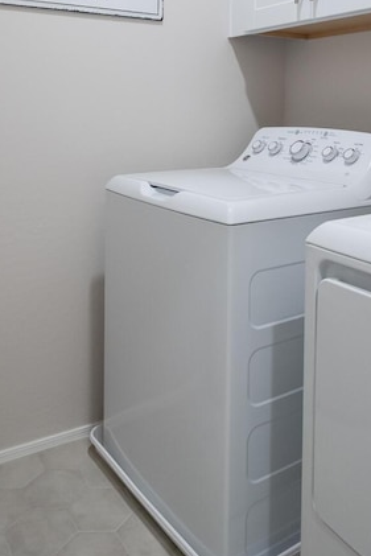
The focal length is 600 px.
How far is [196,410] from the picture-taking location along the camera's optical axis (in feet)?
5.04

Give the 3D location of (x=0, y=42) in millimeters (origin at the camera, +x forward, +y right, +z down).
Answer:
(1719, -565, -711)

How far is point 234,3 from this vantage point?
2051 mm

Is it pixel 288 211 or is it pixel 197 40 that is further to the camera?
pixel 197 40

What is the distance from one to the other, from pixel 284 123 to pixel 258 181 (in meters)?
0.79

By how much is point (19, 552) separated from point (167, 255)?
83 cm

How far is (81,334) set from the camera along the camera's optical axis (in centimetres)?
212

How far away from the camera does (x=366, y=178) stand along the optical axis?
5.11 ft

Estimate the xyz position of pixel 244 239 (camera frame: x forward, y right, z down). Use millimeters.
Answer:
(1330, 132, -90)

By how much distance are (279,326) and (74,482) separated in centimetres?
90

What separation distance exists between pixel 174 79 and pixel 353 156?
0.76 m

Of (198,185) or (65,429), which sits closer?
(198,185)

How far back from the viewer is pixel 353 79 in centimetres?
199

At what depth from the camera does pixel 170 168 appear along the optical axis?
2.14 m

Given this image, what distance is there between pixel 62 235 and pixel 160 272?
0.54 m

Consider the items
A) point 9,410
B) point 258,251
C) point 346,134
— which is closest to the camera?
point 258,251

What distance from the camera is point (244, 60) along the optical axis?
219 cm

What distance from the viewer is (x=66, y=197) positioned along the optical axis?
6.45 feet

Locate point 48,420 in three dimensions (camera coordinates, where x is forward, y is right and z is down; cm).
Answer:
(213, -45, 44)

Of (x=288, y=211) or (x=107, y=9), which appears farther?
(x=107, y=9)

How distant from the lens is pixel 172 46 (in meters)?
2.01

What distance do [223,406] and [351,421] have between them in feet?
1.35

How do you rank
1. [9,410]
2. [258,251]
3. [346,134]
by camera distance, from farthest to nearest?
[9,410], [346,134], [258,251]
